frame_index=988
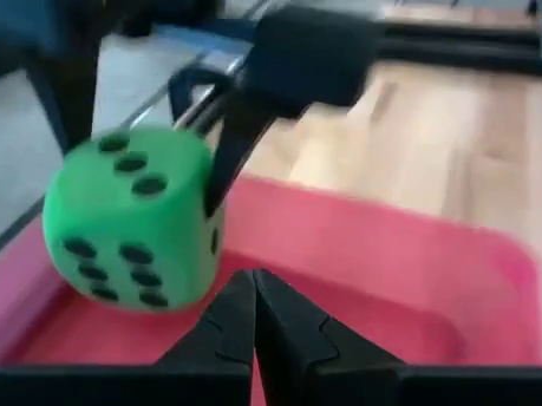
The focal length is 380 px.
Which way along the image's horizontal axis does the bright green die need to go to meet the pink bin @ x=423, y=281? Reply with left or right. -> right
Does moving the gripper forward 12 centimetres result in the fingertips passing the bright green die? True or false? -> true
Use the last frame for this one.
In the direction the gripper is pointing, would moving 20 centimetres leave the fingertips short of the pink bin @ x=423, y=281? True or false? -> false
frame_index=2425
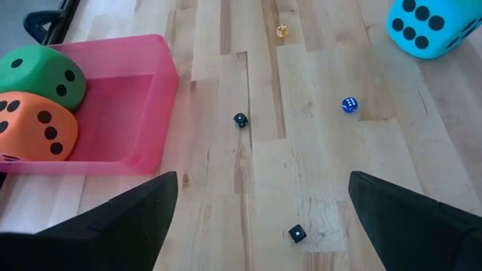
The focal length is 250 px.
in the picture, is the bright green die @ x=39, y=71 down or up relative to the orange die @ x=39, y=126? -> up
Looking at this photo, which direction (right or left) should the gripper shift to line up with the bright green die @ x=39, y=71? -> left
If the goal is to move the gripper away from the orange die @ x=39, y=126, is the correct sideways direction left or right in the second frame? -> right
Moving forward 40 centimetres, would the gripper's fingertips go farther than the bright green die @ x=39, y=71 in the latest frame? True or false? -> true
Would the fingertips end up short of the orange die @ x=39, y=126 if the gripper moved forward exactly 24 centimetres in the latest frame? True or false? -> false
